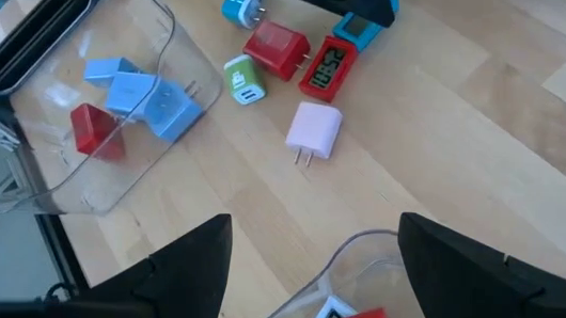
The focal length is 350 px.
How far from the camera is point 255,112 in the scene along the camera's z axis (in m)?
0.38

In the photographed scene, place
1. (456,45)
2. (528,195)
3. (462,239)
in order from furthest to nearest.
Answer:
(456,45) → (528,195) → (462,239)

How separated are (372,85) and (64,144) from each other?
0.41m

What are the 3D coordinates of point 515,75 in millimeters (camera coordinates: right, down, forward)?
(202, -73, 299)

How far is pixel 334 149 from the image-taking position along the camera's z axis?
1.108 feet

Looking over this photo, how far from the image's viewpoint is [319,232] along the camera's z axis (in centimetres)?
31.9

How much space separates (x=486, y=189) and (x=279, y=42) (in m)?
0.24

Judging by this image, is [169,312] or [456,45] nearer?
[169,312]

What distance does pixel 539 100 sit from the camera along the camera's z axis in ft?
0.94

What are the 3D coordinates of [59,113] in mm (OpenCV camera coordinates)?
(-323, -65, 502)

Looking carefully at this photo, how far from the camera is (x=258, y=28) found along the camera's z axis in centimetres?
38.3

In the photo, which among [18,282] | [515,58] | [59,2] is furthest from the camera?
[59,2]

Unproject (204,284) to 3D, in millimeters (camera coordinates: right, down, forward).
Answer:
(-18, 29, 80)

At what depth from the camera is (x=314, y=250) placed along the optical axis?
31.6cm

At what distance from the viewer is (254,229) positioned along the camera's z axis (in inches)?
13.50

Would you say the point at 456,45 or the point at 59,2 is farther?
the point at 59,2

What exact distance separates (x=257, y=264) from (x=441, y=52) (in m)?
0.27

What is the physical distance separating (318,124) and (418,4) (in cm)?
16.3

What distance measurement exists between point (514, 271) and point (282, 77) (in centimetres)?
32.8

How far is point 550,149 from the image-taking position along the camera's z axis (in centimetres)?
27.3

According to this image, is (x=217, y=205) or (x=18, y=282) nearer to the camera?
(x=217, y=205)

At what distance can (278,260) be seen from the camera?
32.5 cm

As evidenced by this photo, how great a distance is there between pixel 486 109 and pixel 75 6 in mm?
580
